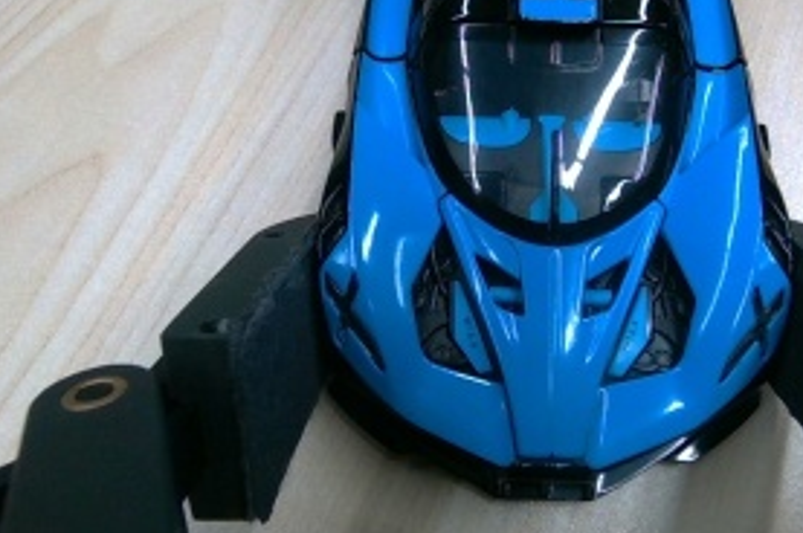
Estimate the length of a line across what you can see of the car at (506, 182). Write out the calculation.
True span ≈ 6.0 cm
Edges: (329, 182), (775, 182)
Apparent span = 775 − 329 = 446 px
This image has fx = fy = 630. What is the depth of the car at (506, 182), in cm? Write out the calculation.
Distance = focal length × true span / apparent span = 630 × 6.0 / 446 = 8.5 cm
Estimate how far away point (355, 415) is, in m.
0.086
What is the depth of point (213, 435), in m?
0.062
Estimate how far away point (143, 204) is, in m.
0.116
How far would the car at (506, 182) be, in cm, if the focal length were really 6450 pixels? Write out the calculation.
Distance = focal length × true span / apparent span = 6450 × 6.0 / 446 = 86.8 cm
